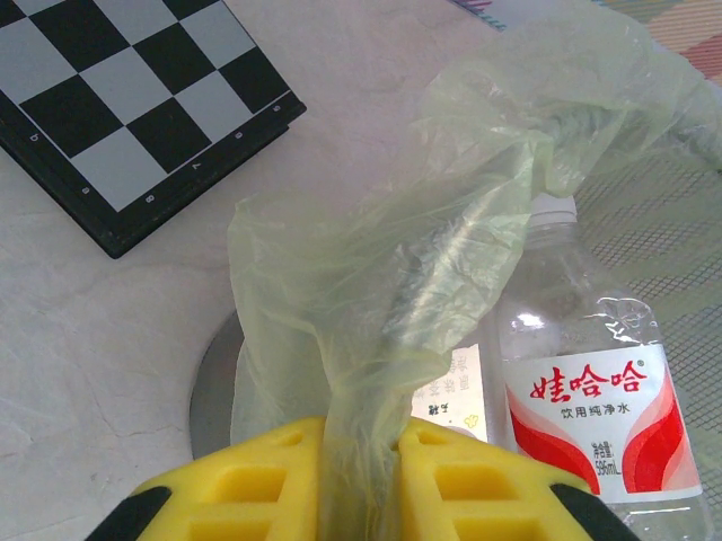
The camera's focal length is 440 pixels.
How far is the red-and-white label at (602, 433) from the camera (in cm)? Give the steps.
True size ≈ 4.8 cm
Edge pixels: (593, 353), (611, 503)
Apparent size = √((611 − 593)² + (503 − 353)²) = 151 px
Distance = focal length × true size / apparent size = 440 × 4.8 / 151 = 14.0 cm
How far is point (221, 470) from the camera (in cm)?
6.8
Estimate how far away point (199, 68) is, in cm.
31.4
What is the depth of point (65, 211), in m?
0.292
